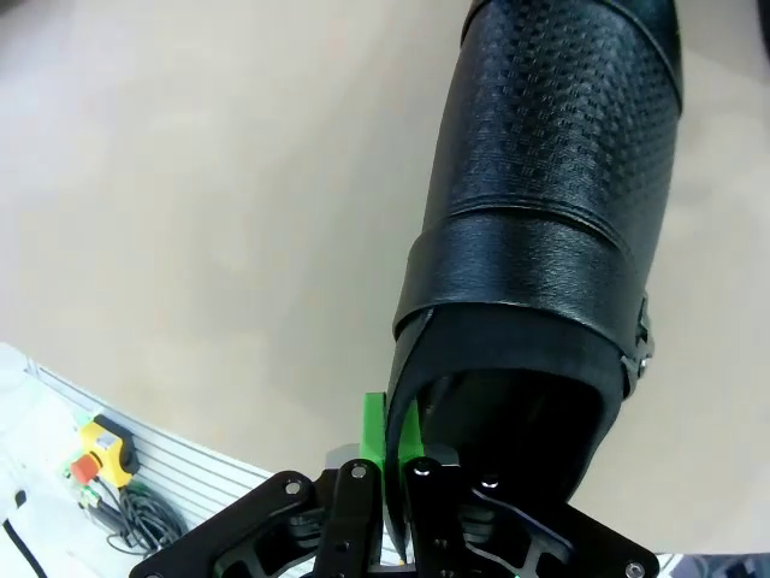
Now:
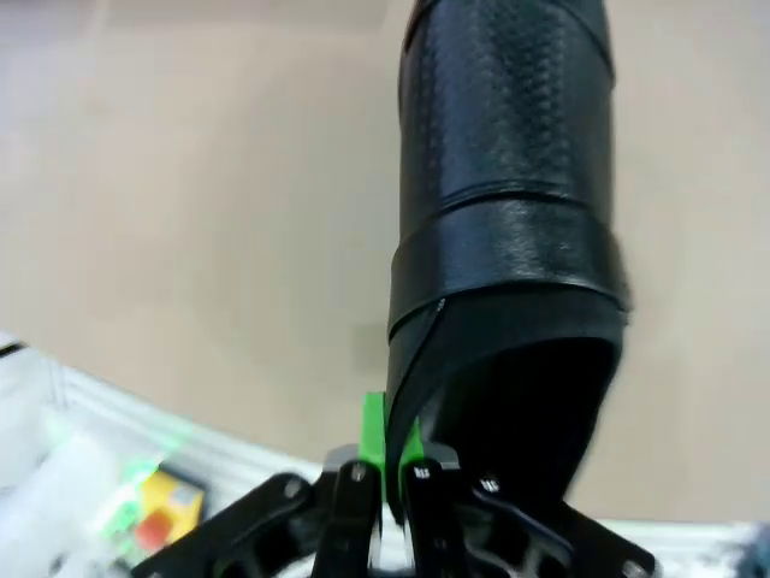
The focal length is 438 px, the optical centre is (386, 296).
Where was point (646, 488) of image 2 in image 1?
hidden
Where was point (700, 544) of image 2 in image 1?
hidden
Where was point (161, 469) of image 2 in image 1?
[94, 419]
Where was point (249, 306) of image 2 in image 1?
[46, 277]
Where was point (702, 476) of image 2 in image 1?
hidden
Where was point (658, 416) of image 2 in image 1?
[341, 384]
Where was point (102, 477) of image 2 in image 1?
[58, 426]
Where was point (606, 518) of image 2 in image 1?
hidden
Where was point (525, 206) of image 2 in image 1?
moved
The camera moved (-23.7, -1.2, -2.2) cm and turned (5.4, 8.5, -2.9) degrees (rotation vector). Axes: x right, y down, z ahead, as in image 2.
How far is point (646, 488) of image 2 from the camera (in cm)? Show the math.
In image 1: hidden, so can't triangulate
Depth ≈ 25.2 cm
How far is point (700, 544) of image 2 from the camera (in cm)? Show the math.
In image 1: hidden, so can't triangulate
Depth ≈ 40.2 cm
